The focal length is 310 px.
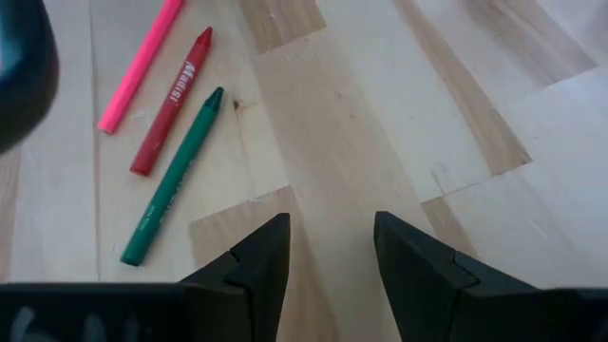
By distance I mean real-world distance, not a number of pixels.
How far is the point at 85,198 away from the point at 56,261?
3.0 cm

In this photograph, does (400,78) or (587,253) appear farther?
(400,78)

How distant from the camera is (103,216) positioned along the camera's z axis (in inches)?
5.46

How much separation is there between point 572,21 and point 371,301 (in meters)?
0.14

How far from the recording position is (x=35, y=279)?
0.13 metres

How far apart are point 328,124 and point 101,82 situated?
0.448 ft

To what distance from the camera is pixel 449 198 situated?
4.41 inches

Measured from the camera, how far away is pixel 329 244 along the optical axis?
0.375ft

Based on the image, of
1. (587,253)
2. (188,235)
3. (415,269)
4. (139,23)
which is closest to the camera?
(415,269)

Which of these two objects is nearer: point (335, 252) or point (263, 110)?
point (335, 252)

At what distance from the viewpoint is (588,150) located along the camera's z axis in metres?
0.11

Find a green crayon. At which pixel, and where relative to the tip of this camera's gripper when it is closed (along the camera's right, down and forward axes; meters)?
(174, 180), offset (-0.067, -0.017, 0.024)

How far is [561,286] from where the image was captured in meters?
0.10

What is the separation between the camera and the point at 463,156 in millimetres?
117

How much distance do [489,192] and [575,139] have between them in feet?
0.12

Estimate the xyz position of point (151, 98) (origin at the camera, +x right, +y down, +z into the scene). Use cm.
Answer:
(-8.1, -4.0, 16.1)

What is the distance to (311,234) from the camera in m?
0.12

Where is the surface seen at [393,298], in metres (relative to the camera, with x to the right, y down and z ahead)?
(0.026, 0.036, 0.089)
